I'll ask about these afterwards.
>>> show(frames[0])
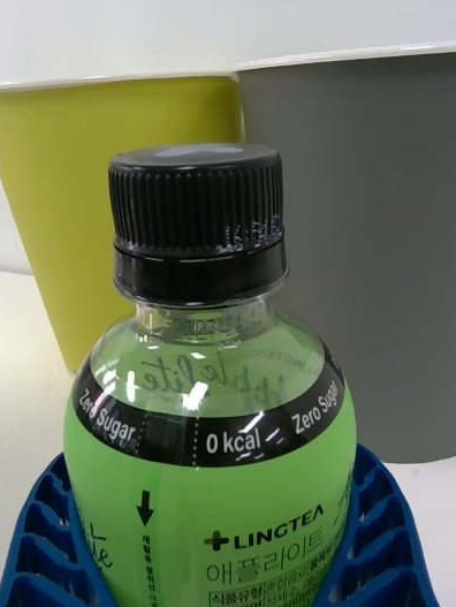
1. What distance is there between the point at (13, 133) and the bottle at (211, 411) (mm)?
256 mm
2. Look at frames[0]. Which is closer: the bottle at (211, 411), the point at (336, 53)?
the bottle at (211, 411)
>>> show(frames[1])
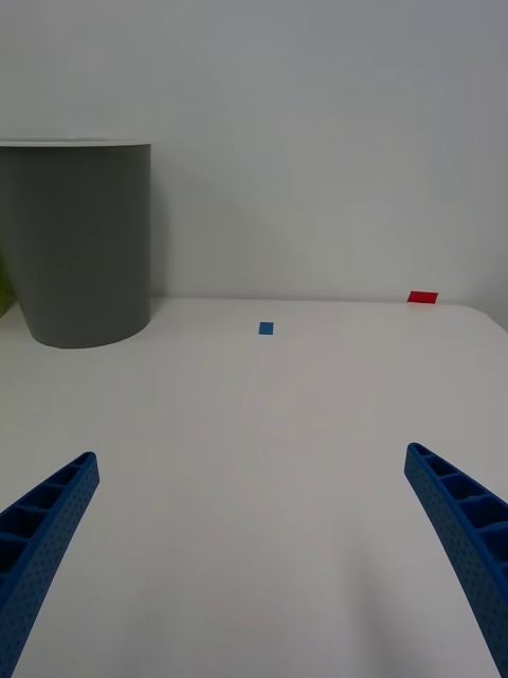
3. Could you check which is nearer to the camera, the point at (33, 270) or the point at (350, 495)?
the point at (350, 495)
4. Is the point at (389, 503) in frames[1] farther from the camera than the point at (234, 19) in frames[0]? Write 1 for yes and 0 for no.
0
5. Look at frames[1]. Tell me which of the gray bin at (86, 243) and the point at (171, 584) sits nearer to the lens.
the point at (171, 584)
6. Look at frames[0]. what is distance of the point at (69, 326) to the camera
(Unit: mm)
344 mm
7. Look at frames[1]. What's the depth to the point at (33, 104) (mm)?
539 mm
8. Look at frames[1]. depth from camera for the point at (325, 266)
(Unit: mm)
638 mm
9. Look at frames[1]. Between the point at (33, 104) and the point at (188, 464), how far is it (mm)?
514 mm
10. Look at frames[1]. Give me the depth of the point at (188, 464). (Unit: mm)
340 mm
